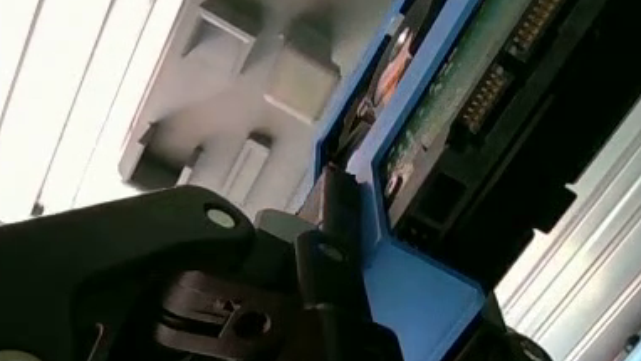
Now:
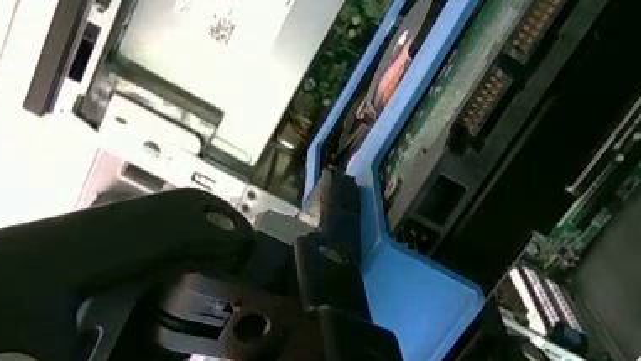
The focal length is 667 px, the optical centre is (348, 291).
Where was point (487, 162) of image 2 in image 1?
moved
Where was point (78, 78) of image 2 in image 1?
out of view
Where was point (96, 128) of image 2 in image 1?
out of view
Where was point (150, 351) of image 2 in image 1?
on the gripper
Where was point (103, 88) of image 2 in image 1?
out of view
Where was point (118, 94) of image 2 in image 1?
out of view
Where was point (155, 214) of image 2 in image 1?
on the gripper
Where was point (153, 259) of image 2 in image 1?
on the gripper
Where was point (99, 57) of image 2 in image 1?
out of view
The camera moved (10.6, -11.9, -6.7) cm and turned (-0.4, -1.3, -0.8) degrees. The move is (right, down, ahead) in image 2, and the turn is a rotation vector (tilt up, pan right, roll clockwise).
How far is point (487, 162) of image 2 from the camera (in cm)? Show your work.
Same point in image 1: it moved, so can't triangulate
Depth ≈ 12.8 cm
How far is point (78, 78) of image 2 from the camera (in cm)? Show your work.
Same point in image 1: out of view, so can't triangulate
Depth ≈ 28.5 cm
